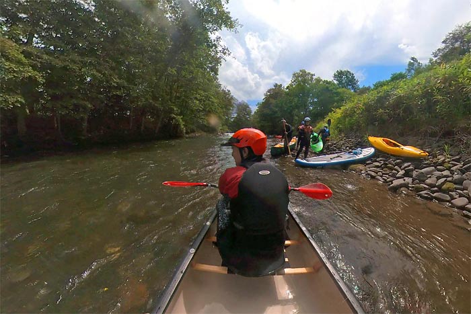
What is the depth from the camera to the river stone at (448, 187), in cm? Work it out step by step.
Edges: (441, 187), (455, 187)
True size parallel to the image plane ≈ 39.5 cm
Size in the image = 455 - 441 = 14 px
Focal length ≈ 190 px
Depth = focal length * true size / size in the image = 190 * 39.5 / 14 = 536.1 cm
